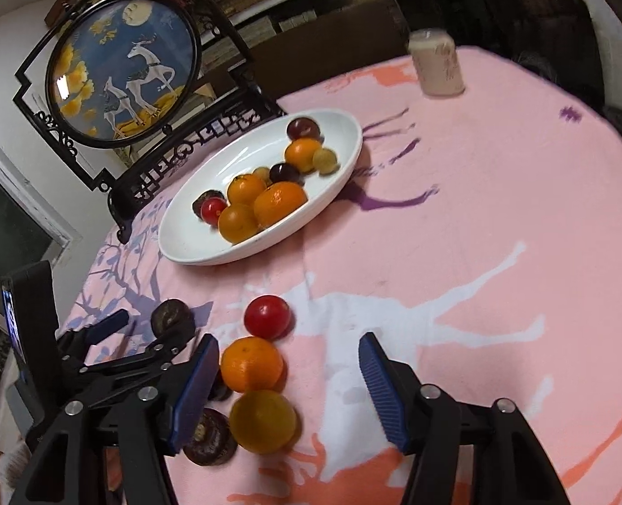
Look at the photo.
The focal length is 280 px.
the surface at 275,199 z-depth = 21.0 cm
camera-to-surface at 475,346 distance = 12.3 cm
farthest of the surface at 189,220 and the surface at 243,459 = the surface at 189,220
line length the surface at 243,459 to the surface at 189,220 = 27.9 cm
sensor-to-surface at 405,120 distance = 28.7 cm
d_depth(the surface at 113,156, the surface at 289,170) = 94.2 cm
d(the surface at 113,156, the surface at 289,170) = 151.1 cm
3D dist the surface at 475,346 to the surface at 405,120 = 26.4 cm
